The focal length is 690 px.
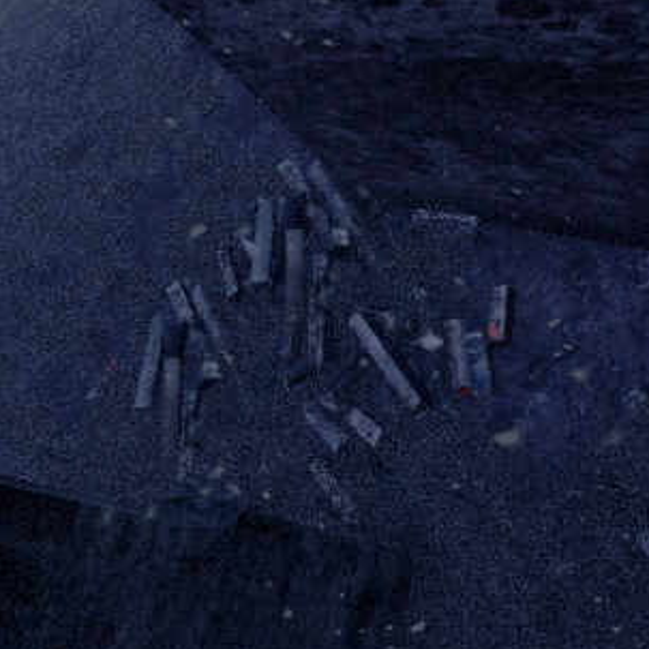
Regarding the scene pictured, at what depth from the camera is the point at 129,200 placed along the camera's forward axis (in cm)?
1067

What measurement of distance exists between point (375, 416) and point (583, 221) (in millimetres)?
2409

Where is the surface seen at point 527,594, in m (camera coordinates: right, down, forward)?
(1.36, 1.76, 4.75)

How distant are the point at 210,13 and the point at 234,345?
3.56 m

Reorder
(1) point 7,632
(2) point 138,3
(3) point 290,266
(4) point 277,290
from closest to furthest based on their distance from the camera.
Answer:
1. (1) point 7,632
2. (3) point 290,266
3. (4) point 277,290
4. (2) point 138,3

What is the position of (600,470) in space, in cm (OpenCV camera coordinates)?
(195, 100, 490)

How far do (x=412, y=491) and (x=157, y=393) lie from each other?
3.62 m

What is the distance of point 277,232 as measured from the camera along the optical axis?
26.9ft

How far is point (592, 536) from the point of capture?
15.1 feet

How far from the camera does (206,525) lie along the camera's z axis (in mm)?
3847

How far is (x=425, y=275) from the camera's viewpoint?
6.36 meters

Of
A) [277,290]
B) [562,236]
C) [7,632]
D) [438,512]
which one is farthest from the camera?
[277,290]

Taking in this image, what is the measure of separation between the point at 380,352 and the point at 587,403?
1793 mm

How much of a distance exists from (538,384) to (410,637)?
210 cm

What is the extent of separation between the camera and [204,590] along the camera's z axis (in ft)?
12.0

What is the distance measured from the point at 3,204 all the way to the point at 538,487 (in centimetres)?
1128

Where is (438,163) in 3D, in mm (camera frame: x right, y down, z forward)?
(977, -1392, 5721)

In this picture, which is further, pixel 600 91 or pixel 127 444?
pixel 127 444

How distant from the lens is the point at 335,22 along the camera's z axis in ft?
14.3

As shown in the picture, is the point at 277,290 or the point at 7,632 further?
the point at 277,290

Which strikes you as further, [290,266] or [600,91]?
[290,266]

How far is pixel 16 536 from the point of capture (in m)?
2.89

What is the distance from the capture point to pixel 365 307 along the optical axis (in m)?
6.68
